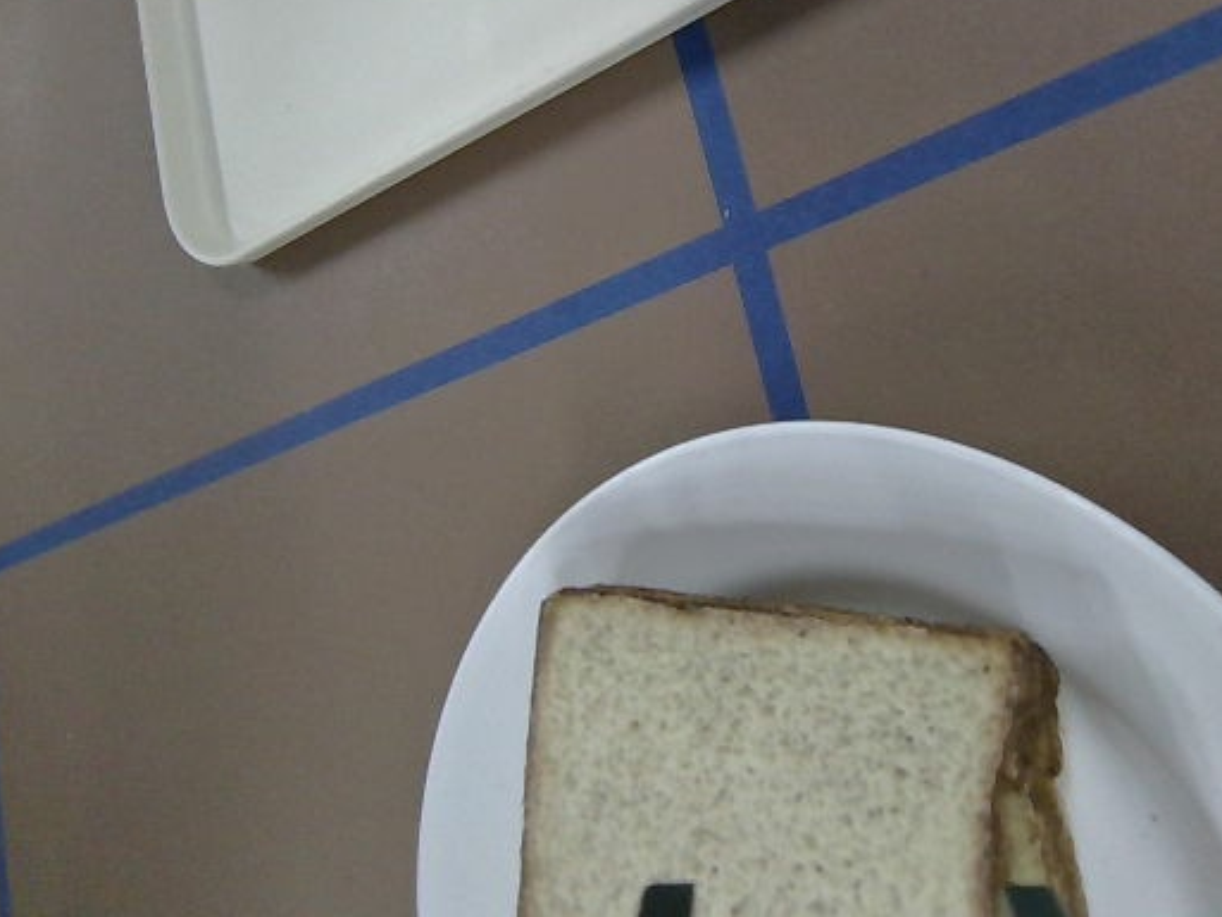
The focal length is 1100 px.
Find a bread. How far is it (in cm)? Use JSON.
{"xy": [777, 753], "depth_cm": 21.0}
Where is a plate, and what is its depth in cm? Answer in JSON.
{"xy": [1182, 658], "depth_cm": 19.0}
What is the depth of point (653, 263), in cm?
29.0
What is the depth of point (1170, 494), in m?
0.22
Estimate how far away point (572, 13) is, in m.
0.31
